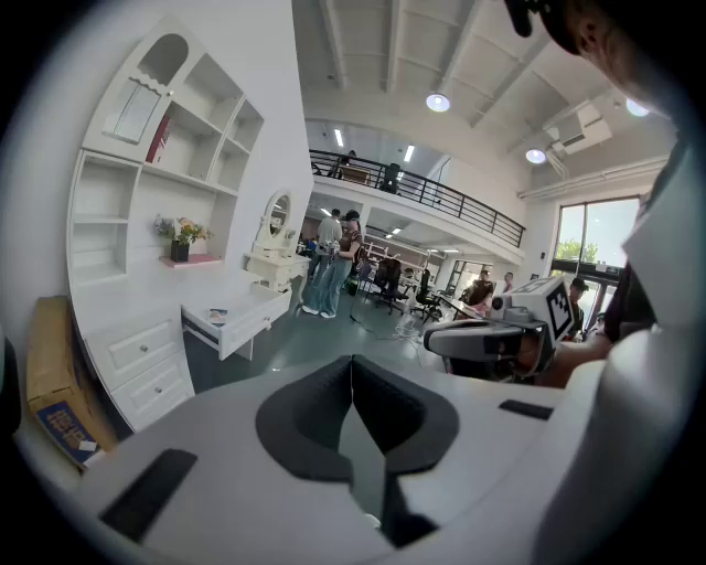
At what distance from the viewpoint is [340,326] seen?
95.52 inches

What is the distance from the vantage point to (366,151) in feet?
15.560

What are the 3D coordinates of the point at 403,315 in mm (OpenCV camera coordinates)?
(1203, 837, 3679)

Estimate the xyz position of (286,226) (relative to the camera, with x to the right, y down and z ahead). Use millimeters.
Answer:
(-916, -739, 2210)

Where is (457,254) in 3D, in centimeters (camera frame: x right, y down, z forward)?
(419.2, -96.5, 586.5)

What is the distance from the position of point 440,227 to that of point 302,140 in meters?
3.848

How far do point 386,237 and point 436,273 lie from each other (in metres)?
2.448

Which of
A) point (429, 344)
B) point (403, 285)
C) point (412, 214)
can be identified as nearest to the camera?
point (429, 344)

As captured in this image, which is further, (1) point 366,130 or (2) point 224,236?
(1) point 366,130

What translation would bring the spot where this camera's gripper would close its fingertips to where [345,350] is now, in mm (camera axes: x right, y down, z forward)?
(-69, 801, 1774)

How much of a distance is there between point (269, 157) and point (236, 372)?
2.048 m

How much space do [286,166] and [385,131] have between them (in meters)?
4.030

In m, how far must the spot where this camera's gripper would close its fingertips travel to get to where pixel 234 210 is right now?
1.367

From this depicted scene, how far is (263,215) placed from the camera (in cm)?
170.8

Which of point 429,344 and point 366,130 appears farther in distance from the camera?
point 366,130

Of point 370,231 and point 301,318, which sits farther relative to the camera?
point 370,231

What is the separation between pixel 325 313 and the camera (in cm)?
258.0

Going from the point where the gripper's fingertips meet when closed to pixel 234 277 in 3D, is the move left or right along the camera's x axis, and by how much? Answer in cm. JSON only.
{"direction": "left", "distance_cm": 73.9}

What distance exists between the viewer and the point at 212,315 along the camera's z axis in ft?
2.127

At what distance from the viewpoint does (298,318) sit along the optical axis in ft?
7.378

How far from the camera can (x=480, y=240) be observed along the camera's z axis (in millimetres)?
3945

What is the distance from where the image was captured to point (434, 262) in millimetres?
6009

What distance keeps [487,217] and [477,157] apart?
6.203 ft

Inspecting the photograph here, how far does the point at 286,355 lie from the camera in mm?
1459

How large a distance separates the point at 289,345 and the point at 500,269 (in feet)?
20.876

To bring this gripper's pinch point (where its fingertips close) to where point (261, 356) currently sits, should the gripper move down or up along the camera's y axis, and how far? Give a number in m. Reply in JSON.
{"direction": "down", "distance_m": 0.658}

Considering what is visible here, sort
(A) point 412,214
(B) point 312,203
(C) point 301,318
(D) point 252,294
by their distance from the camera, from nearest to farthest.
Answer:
(D) point 252,294, (C) point 301,318, (A) point 412,214, (B) point 312,203
